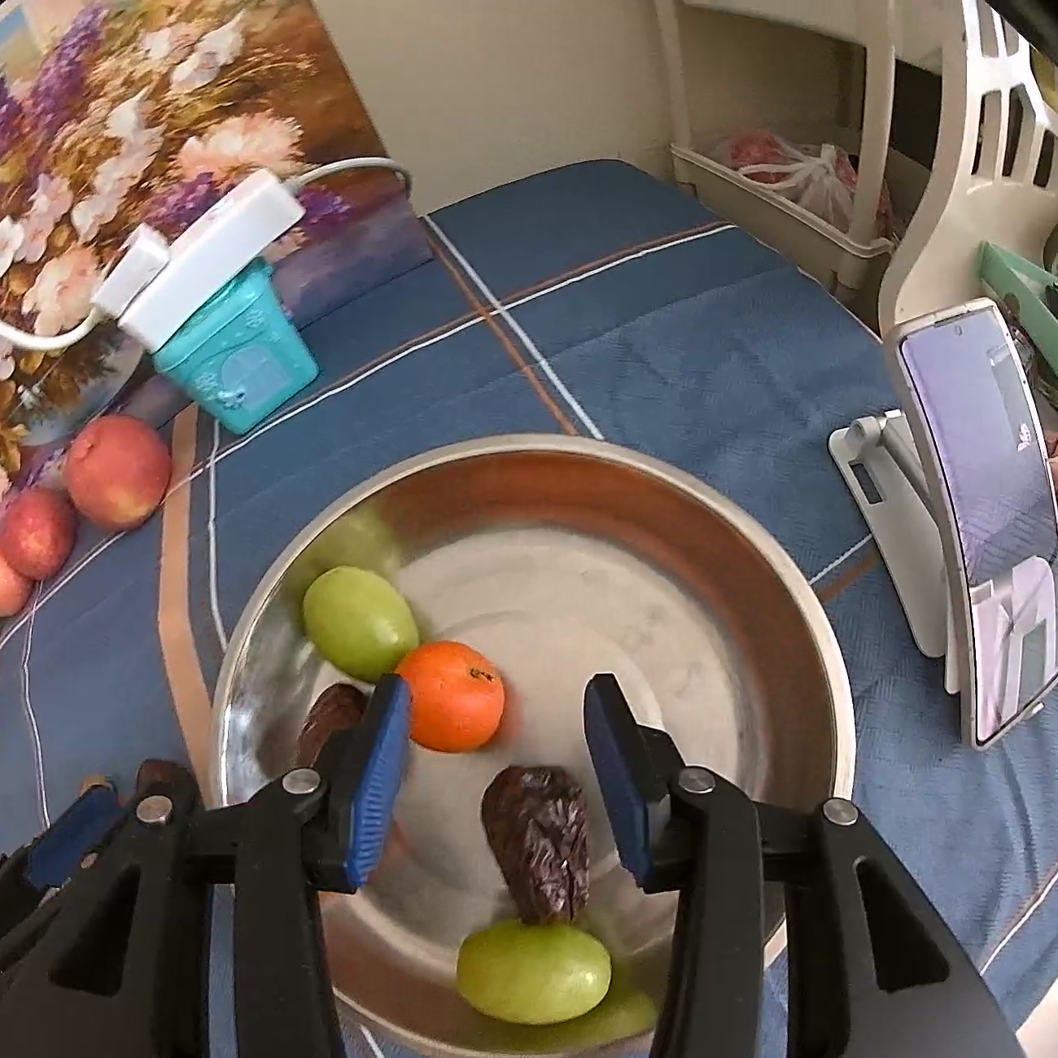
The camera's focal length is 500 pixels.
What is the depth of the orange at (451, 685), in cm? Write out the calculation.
True size ~ 3.8 cm
Edge pixels: (442, 641), (466, 751)
Size in the image = sqrt((466 - 442)**2 + (751 - 641)**2) = 113 px
Distance = focal length * true size / size in the image = 500 * 3.8 / 113 = 16.8 cm
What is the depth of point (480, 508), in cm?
19.6
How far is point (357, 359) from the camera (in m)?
0.27
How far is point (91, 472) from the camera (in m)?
0.23
